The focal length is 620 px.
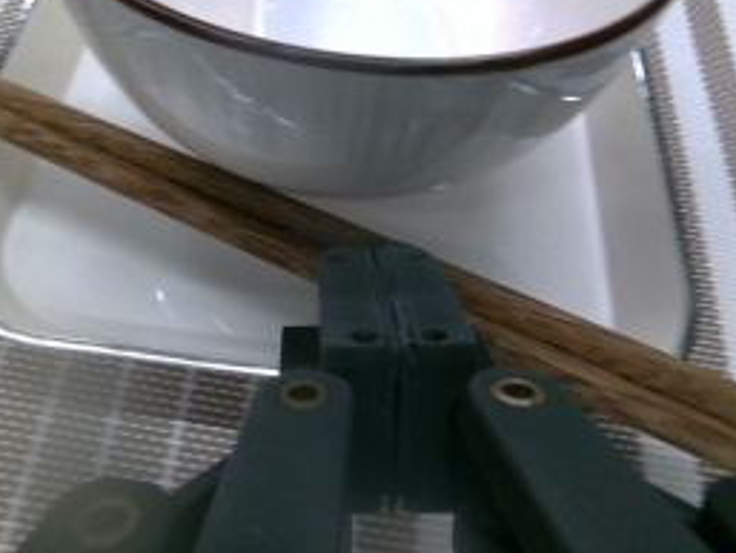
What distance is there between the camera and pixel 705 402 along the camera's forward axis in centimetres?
9.3

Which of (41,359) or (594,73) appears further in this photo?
(41,359)

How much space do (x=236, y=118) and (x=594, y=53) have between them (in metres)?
0.051

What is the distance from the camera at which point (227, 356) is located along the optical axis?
0.125 meters

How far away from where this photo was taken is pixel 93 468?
0.368 feet

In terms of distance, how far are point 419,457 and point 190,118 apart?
60 millimetres

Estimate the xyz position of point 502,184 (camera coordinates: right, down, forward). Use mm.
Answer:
(32, -23, 155)

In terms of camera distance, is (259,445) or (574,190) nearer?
(259,445)

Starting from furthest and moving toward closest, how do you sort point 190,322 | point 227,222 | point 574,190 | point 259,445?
point 574,190 > point 190,322 > point 227,222 > point 259,445

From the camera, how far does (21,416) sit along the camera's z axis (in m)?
0.114

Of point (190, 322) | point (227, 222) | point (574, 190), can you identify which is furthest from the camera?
point (574, 190)

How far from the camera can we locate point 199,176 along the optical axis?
0.106 metres

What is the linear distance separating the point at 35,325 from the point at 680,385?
0.370ft

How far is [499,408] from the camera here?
0.226 ft

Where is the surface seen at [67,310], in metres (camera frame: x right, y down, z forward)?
(-0.062, 0.007, 0.123)

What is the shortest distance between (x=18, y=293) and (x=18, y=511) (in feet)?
0.139

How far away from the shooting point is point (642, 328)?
0.135 meters

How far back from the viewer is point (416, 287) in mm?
90

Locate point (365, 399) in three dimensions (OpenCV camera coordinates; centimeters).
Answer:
(-0.1, 1.5, 7.7)

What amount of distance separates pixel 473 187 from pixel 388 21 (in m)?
0.044

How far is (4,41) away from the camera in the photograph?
0.515ft

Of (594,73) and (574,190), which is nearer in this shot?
(594,73)

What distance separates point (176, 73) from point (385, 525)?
0.085 m
